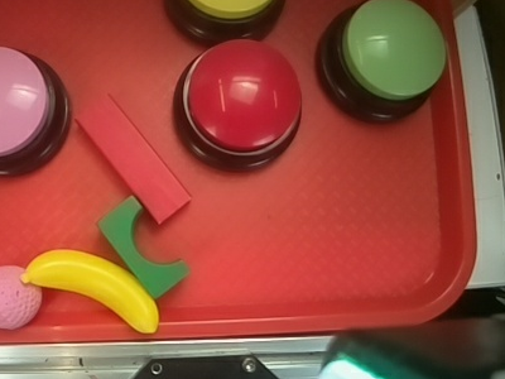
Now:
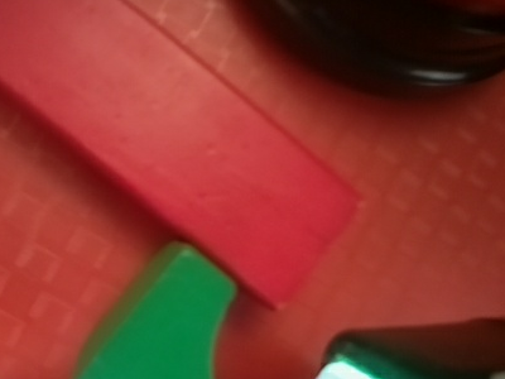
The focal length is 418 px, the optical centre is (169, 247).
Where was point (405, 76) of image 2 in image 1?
[220, 163]
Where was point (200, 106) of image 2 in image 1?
[149, 161]
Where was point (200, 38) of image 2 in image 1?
[155, 140]
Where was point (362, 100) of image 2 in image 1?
[211, 168]
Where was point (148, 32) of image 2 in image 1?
[139, 138]
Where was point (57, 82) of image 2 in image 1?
[111, 147]
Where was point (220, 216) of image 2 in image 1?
[147, 192]
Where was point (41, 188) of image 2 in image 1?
[99, 175]
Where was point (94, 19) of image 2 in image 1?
[125, 131]
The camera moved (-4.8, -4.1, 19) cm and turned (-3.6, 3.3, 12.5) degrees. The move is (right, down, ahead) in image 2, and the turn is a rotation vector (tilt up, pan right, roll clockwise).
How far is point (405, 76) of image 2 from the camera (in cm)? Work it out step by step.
Match in image 1: (220, 163)
Lens distortion: too large to triangulate
Depth ≈ 8.8 cm
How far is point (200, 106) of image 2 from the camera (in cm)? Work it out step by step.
Match in image 1: (149, 161)
Lens distortion: small
With the camera's turn undone = (149, 161) rotated by (3.6, -3.3, -12.5) degrees = (103, 142)
Parallax in x = 103 - 200 = -97 px
Pixels from centre = 103 - 169 = -66 px
Depth = (focal length × move right - pixels from centre × move ahead) / parallax = (418 × (-4.8) - (-66) × 19) / (-97) = (-2006.4 - (-1254)) / (-97) = -752.4 / (-97) = 7.8 cm
